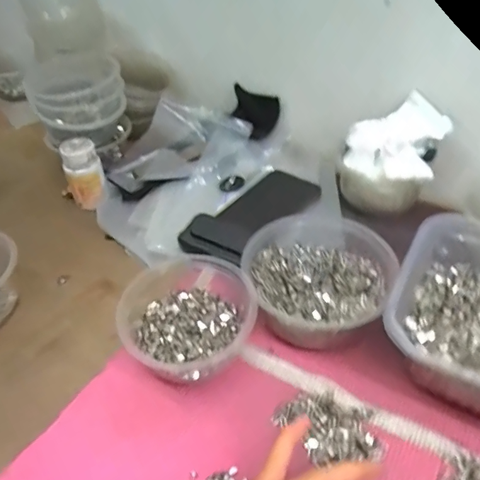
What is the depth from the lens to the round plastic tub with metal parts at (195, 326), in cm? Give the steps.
Edges: (115, 319), (256, 319)
True size across the line of sight ~ 12.5 cm
Size in pixels = 256 - 115 = 141 px
Focal length ~ 460 px
Distance from the camera = focal length * true size / size in pixels = 460 * 12.5 / 141 = 40.8 cm
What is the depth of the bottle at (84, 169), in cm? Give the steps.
Edges: (74, 138), (94, 210)
True size across the line of sight ~ 9.4 cm
Size in pixels = sqrt((94 - 74)**2 + (210 - 138)**2) = 75 px
Distance from the camera = focal length * true size / size in pixels = 460 * 9.4 / 75 = 57.7 cm
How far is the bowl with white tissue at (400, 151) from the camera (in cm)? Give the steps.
Edges: (429, 102), (351, 205)
True size across the line of sight ~ 15.6 cm
Size in pixels = sqrt((429 - 351)**2 + (205 - 102)**2) = 129 px
Distance from the camera = focal length * true size / size in pixels = 460 * 15.6 / 129 = 55.6 cm
